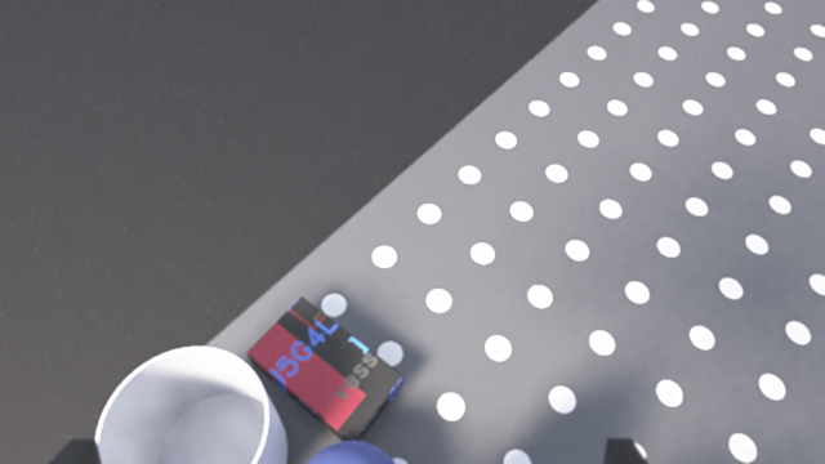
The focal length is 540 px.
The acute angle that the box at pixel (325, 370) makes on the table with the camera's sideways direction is 37 deg.
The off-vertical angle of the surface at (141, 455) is 1 deg.
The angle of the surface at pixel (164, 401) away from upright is 1 deg.
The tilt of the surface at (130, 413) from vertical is 0 deg.
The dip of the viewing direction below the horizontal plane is 58 deg.
